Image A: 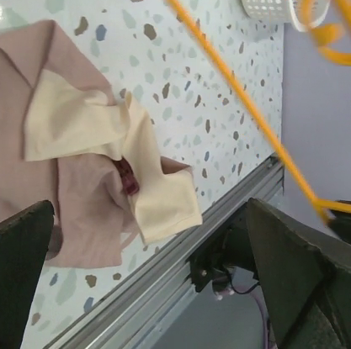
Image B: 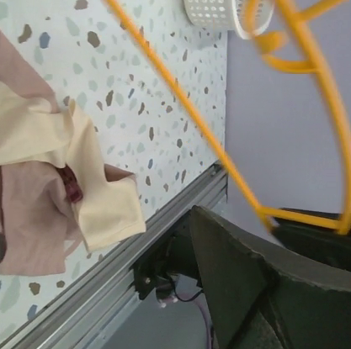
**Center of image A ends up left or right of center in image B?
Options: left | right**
left

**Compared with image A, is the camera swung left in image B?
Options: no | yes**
no

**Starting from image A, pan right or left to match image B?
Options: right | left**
right

